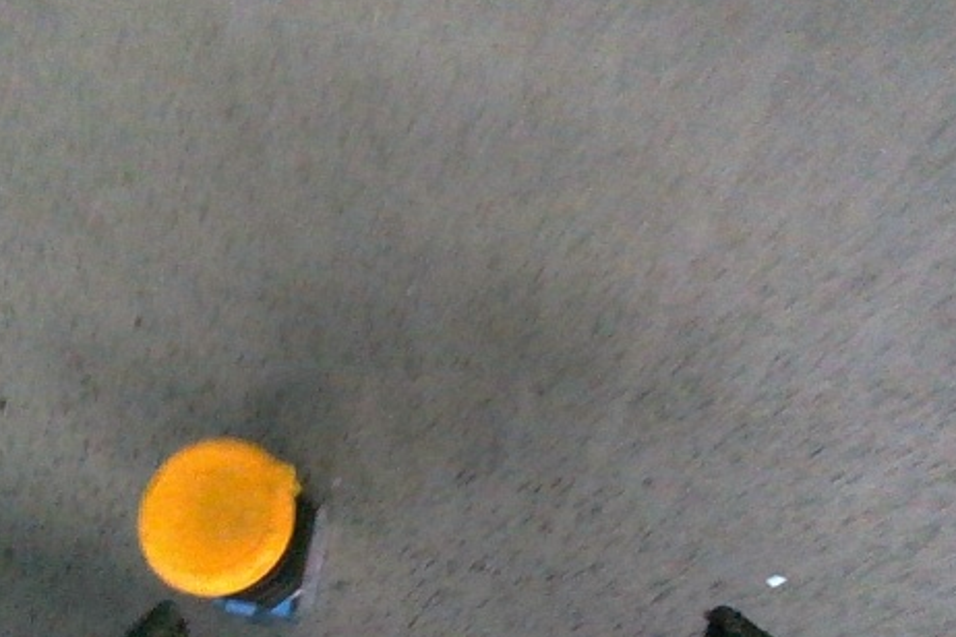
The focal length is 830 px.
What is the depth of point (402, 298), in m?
0.280
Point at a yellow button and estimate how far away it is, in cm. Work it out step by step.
Position in the image: (218, 511)
Edge pixels: (180, 591), (253, 445)
Size in pixels = √((253 - 180)² + (591 - 445)²) = 163 px
True size ≈ 3.7 cm
Depth = focal length · true size / size in pixels = 830 · 3.7 / 163 = 18.8 cm
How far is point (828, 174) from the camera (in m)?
0.282
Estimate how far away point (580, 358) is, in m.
0.267
